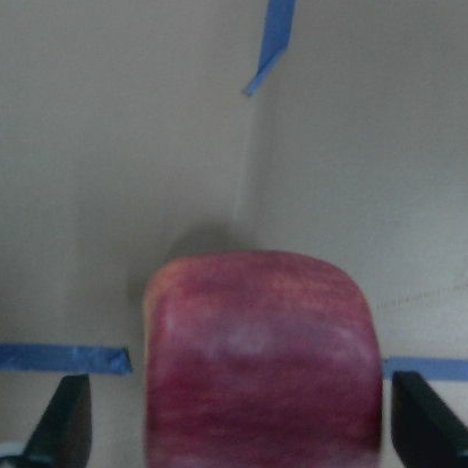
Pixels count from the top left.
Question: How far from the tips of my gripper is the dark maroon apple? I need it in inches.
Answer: Looks like 0.8 inches.

